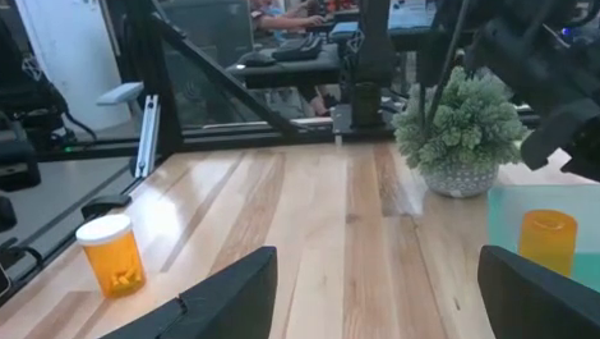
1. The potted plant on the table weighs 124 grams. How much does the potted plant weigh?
The potted plant weighs 124 grams.
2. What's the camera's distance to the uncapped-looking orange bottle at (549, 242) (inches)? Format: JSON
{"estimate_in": 11.4}
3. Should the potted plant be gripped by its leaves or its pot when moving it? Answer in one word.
Pot
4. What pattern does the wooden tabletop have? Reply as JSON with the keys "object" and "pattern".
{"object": "wooden tabletop", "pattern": "planks in lighter and darker tones"}
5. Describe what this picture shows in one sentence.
A wooden table holds a pill bottle, a potted plant and an orange container near a teal item, with black robotic equipment around it and a workspace behind.
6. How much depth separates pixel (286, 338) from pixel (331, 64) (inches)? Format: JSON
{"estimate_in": 33.2}
